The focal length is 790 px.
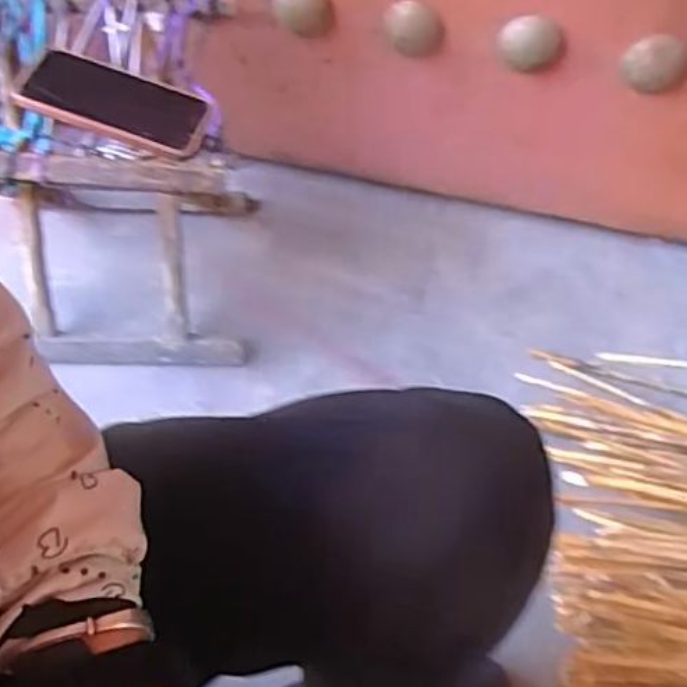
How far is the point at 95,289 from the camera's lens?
0.984 m

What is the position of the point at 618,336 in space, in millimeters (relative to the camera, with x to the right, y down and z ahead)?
(325, -7, 974)

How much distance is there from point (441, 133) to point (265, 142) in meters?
0.224

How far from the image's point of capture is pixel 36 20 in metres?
0.750

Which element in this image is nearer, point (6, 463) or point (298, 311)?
point (6, 463)

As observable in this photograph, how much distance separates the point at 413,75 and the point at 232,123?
0.775 ft

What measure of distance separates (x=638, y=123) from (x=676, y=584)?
0.473 meters

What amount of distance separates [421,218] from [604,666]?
585 mm

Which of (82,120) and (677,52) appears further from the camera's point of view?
(677,52)

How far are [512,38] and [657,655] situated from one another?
595 millimetres

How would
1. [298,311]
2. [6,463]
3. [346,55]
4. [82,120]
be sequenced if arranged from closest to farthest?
1. [6,463]
2. [82,120]
3. [346,55]
4. [298,311]

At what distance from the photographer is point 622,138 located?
896mm

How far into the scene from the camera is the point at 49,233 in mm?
1009

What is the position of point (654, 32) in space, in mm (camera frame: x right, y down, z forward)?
(289, -291, 781)

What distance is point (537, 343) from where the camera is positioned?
3.109 ft

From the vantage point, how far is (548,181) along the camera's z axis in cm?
97.8

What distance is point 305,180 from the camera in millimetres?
1073

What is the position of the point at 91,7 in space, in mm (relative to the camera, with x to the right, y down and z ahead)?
(-246, -326, 758)

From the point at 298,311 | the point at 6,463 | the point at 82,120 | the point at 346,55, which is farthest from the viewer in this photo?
the point at 298,311

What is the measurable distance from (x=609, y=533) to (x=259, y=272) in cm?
50.3

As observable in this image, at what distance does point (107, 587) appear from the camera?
0.302m

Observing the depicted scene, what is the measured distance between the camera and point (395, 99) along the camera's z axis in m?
0.897

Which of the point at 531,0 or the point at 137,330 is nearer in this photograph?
the point at 531,0
